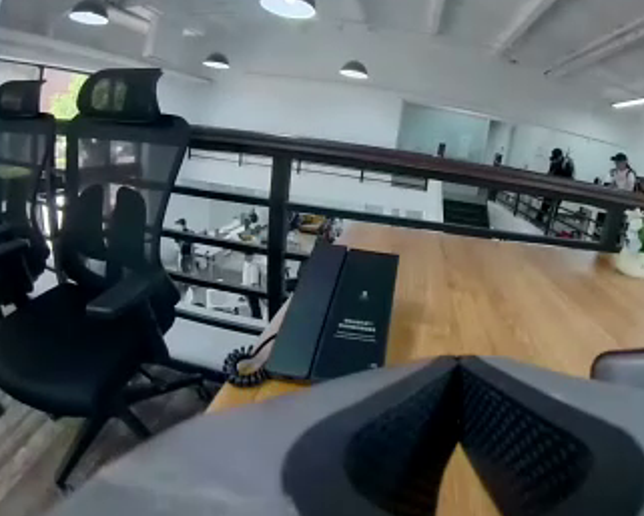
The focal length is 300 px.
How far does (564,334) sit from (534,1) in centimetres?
409.3

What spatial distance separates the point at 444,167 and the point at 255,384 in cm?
77.3

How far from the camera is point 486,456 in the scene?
0.08m

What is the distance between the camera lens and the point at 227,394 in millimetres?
324

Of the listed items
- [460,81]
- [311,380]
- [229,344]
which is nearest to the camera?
[311,380]

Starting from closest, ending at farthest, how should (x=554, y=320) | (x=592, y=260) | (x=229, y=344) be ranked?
(x=554, y=320)
(x=592, y=260)
(x=229, y=344)

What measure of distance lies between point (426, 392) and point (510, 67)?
5.62 metres

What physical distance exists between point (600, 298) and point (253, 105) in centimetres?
553.6

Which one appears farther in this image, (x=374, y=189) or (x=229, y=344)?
(x=374, y=189)

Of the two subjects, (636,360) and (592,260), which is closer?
(636,360)

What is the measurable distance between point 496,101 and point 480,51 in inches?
36.13

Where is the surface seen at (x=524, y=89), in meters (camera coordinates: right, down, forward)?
(3.188, -2.806, 3.722)

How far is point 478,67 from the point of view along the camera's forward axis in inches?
151.94

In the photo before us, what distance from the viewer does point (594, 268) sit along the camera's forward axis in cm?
60.2

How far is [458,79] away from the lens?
4040 millimetres

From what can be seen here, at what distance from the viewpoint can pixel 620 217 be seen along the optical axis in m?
0.71

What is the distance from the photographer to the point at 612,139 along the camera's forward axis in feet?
10.98

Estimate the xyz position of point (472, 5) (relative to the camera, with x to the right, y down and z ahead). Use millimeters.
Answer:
(1703, -3334, 2785)

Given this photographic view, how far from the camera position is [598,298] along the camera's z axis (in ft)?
1.52

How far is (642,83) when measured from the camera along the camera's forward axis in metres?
2.42

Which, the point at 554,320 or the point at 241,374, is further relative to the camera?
the point at 554,320

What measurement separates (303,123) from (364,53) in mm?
1536

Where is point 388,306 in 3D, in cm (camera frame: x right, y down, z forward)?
(7.6, 5.9, 36.4)
